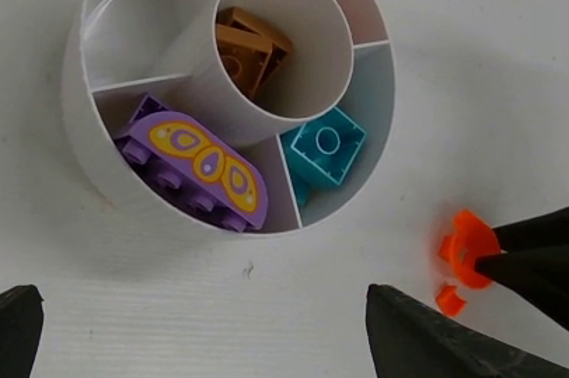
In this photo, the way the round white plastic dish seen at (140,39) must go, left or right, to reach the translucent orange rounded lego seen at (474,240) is right.
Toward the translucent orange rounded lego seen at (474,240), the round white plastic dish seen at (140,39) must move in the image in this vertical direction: down.
